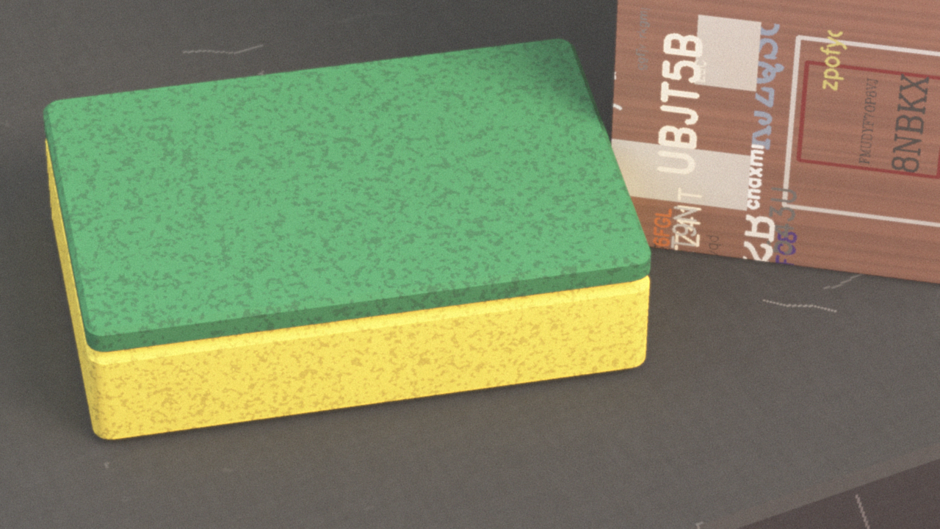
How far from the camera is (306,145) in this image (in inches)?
28.03

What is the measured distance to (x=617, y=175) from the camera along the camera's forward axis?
706mm

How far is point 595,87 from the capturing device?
77.2cm

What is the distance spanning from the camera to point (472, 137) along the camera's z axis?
2.342 feet

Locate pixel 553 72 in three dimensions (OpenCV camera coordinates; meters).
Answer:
(0.016, -0.037, 0.729)

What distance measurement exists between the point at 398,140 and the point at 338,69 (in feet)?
0.08

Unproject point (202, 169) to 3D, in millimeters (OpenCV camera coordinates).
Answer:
(-50, -18, 706)

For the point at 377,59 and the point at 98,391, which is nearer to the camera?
the point at 98,391

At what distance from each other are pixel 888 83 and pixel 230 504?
14.4 cm

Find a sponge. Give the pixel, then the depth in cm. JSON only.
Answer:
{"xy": [343, 237], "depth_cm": 69.2}

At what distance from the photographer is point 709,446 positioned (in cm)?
69.3

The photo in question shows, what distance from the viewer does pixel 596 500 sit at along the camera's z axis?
2.238 feet

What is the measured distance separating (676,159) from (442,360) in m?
0.06

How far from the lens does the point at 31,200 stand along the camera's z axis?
0.74 meters

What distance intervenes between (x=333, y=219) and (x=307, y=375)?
0.03 metres

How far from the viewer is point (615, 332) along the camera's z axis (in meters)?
0.70
